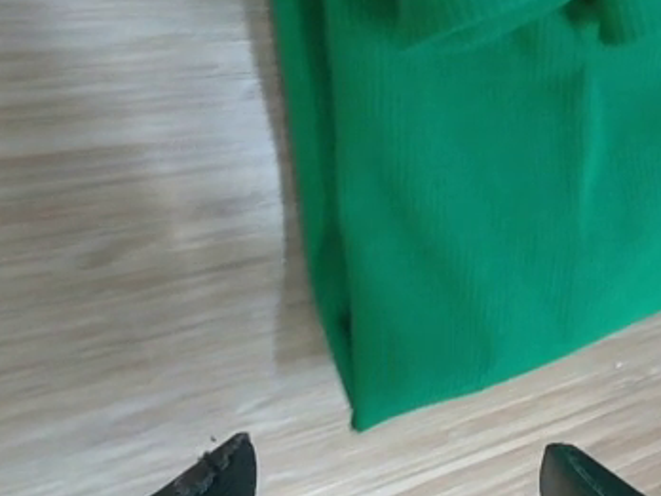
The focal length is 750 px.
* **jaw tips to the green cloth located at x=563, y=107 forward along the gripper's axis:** 2.2 inches
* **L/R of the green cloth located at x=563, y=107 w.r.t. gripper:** Right
